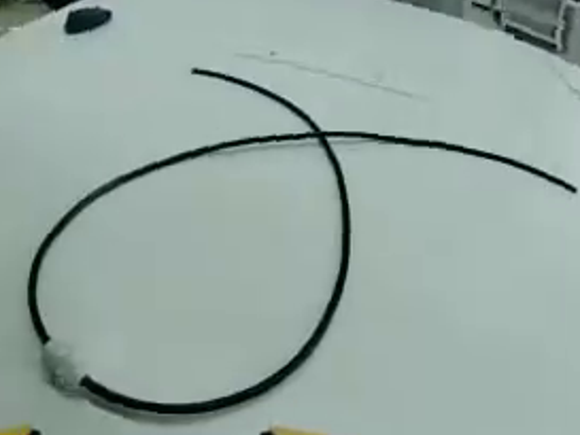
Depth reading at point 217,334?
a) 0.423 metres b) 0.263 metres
b)
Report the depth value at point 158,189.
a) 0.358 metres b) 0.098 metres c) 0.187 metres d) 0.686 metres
a)
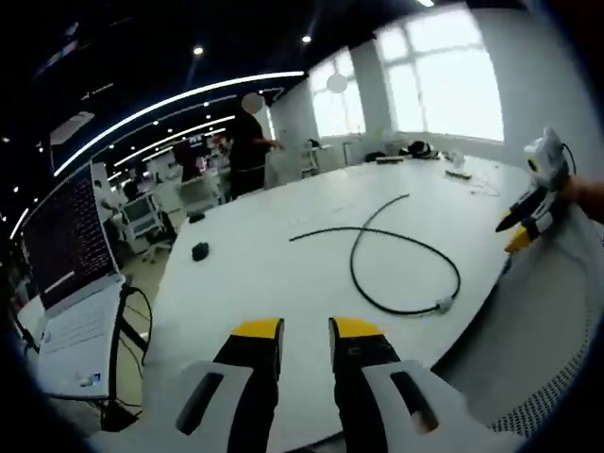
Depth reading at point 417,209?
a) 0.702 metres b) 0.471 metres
a)
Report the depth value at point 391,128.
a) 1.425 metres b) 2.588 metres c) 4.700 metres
b)
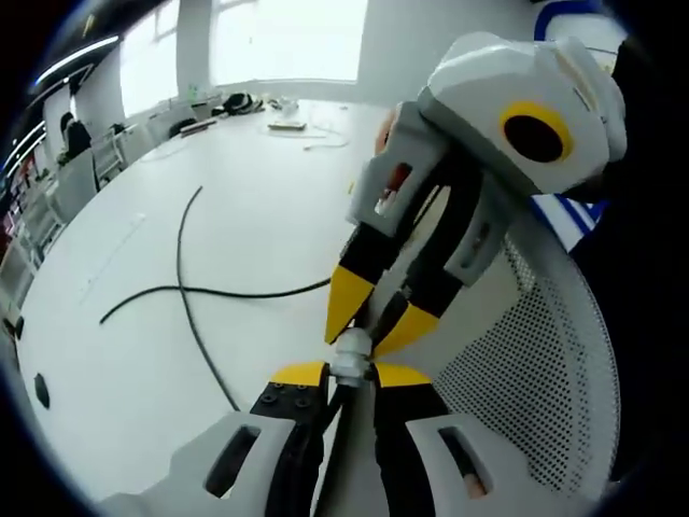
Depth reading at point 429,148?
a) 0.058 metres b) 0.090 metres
b)
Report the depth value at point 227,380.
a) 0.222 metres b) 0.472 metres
a)
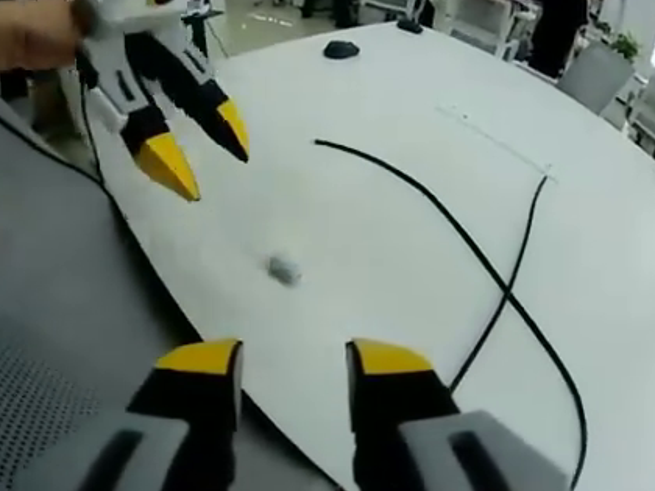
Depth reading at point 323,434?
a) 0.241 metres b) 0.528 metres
a)
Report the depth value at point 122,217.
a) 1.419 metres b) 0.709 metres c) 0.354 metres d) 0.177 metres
c)
